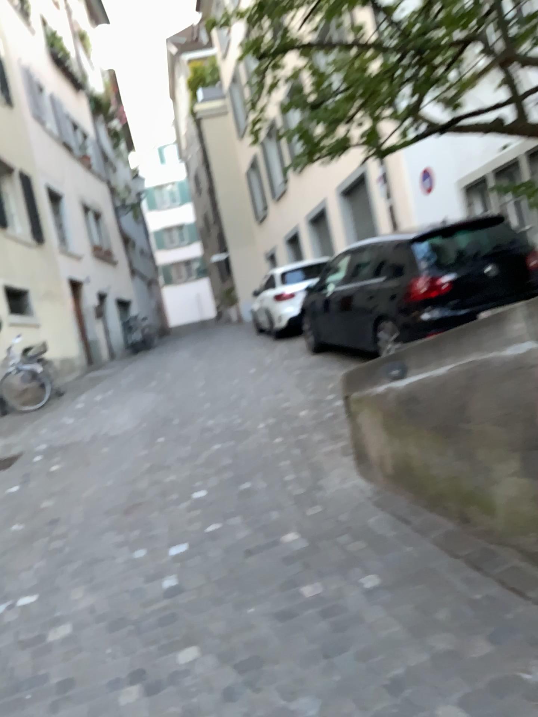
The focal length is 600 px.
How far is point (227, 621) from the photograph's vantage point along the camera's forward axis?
7.81 feet

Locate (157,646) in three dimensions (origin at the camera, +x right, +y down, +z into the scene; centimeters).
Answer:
(-43, 114, 232)

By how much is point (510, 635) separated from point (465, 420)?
90cm

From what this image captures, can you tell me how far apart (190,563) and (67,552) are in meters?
0.87

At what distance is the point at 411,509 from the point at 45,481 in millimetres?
3010

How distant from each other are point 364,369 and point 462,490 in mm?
888

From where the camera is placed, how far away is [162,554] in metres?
3.05

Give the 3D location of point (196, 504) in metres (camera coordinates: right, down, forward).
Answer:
(-0.43, 0.92, 3.60)

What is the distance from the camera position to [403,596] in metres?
2.29

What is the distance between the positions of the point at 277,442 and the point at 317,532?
149 cm

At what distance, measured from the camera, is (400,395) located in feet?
9.98

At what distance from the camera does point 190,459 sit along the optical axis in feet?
14.7

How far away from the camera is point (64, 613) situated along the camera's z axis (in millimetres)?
2715

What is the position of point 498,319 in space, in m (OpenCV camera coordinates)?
(0.90, -0.12, 2.36)

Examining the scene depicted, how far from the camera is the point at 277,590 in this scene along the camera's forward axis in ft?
8.22

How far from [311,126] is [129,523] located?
2.55 m

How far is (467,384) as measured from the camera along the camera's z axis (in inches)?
101

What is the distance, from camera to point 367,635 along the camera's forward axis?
2121 mm
